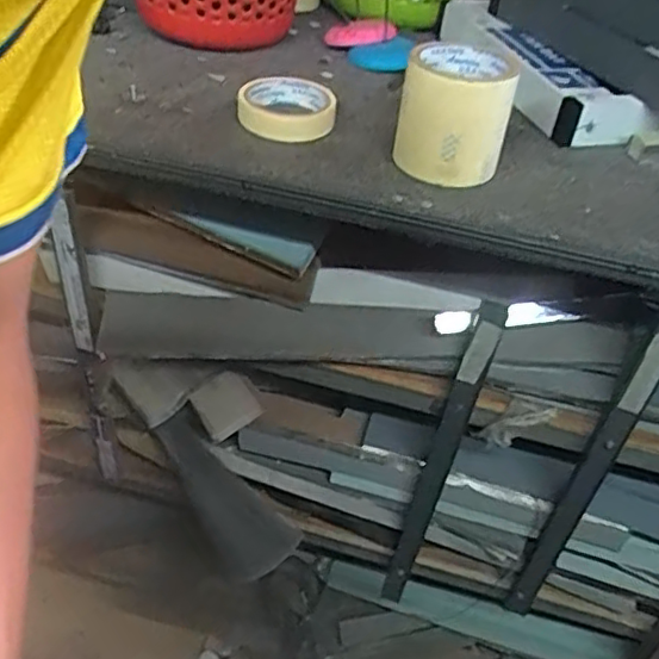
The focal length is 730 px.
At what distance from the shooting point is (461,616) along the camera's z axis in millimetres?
1151

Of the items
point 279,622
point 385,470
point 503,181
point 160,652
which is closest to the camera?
point 503,181

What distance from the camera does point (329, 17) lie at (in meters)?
0.84

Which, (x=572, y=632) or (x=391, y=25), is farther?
(x=572, y=632)

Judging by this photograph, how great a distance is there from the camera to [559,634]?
3.601ft

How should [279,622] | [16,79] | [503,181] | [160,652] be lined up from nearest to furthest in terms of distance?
[16,79] < [503,181] < [279,622] < [160,652]

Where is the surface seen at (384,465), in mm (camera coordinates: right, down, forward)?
(67, 166, 889)

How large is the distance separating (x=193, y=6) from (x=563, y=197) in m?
0.41

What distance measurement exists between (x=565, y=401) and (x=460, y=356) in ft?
0.39

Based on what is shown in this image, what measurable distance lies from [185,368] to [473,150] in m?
0.44

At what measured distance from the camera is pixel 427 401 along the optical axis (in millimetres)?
802

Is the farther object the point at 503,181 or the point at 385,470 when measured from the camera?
the point at 385,470

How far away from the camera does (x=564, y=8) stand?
719 millimetres

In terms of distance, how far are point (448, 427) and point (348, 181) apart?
1.074 ft

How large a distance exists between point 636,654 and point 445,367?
0.61 meters

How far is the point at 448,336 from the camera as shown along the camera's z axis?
737 mm

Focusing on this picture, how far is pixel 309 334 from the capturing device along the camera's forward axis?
78.3 cm

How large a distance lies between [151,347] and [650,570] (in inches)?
26.11

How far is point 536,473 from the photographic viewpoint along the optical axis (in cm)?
86.3

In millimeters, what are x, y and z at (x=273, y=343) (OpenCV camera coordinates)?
(-61, 16, 792)

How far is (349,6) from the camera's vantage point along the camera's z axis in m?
0.82

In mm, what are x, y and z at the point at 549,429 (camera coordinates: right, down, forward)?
(237, 107, 777)

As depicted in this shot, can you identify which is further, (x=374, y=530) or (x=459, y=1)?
(x=374, y=530)
